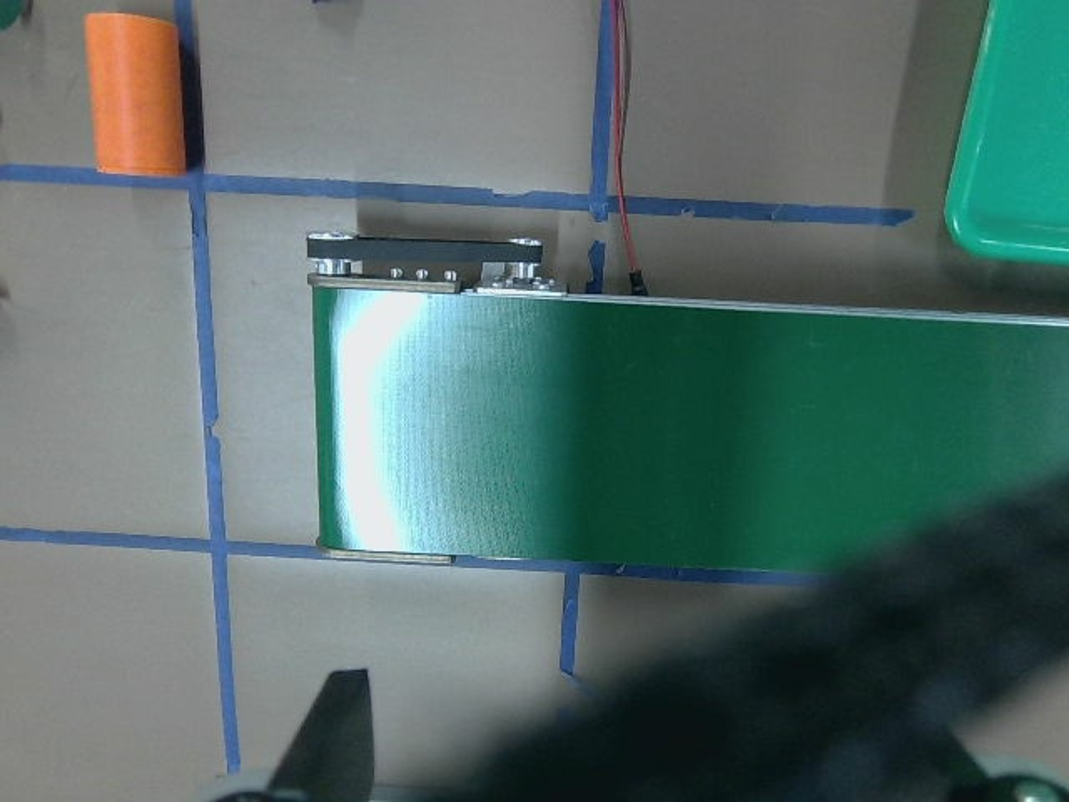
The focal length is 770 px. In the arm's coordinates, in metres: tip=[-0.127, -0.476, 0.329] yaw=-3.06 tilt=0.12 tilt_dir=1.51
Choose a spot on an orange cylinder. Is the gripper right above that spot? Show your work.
Orange cylinder: at (131, 50)
Going straight down, the gripper lands at: (573, 399)
Gap right in the picture ≈ -0.232 m
Gap up in the picture ≈ 0.186 m
Picture right, in the arm's axes = (cos(yaw), sin(yaw)) = (cos(-3.06), sin(-3.06)) = (-0.997, -0.082)
Picture up, in the arm's axes = (-sin(yaw), cos(yaw)) = (0.082, -0.997)
Move = gap right × picture right + gap up × picture up = -0.232 × (-0.997, -0.082) + 0.186 × (0.082, -0.997) = (0.247, -0.166) m
Target = tip + move = (-0.127, -0.476) + (0.247, -0.166) = (0.120, -0.642) m
Distance to move = √(0.247² + (-0.166)²) = 0.298 m
Lined up (within 0.02 m)? 0.298 ≥ 0.02, so no
